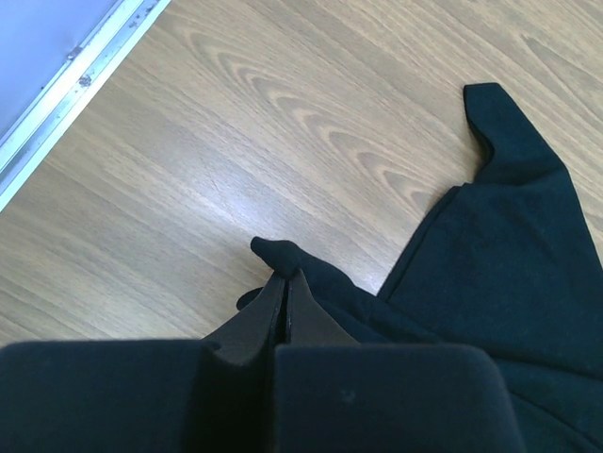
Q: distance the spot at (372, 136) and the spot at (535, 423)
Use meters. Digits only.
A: 0.256
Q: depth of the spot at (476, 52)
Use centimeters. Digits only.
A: 29.7
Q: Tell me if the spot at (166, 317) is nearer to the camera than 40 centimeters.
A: Yes.
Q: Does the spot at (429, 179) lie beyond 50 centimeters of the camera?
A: No.
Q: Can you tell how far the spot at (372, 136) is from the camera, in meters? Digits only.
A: 0.277
